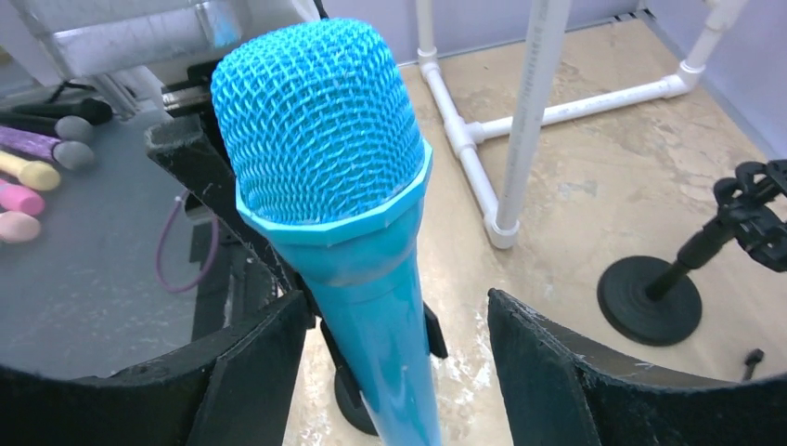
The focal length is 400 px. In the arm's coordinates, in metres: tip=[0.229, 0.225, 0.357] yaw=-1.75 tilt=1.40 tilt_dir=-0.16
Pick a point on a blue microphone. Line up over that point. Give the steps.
Blue microphone: pixel (328, 150)
Going straight down, the gripper lands at: (395, 299)
Gap right in the image ~ -0.002 m
Gap up in the image ~ -0.005 m, ignoring height (the point only appears above the landing spot because of the viewpoint)
Image right, in the arm's axes = (cos(yaw), sin(yaw)) = (cos(-1.75), sin(-1.75)) = (-0.178, -0.984)
Image up, in the arm's axes = (-sin(yaw), cos(yaw)) = (0.984, -0.178)
Move = gap right * image right + gap up * image up = -0.002 * (-0.178, -0.984) + (-0.005) * (0.984, -0.178) = (-0.005, 0.003) m
New position = tip + move = (0.229, 0.225) + (-0.005, 0.003) = (0.224, 0.228) m
Distance to move = sqrt((-0.005)**2 + 0.003**2) = 0.006 m
Already lined up (within 0.02 m)? 0.006 < 0.02, so yes
